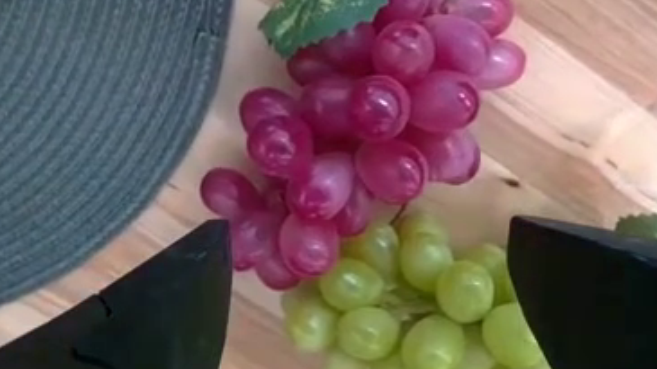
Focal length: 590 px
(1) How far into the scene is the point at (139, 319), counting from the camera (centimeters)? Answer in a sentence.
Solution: The point at (139, 319) sits 6.7 cm from the camera.
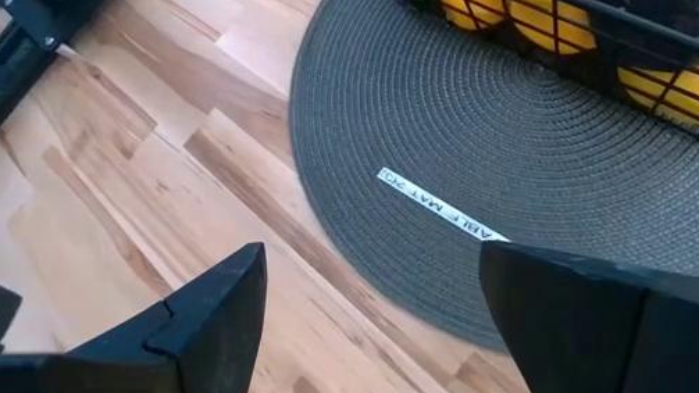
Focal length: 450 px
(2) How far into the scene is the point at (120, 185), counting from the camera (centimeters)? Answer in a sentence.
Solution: The point at (120, 185) sits 39.7 cm from the camera.
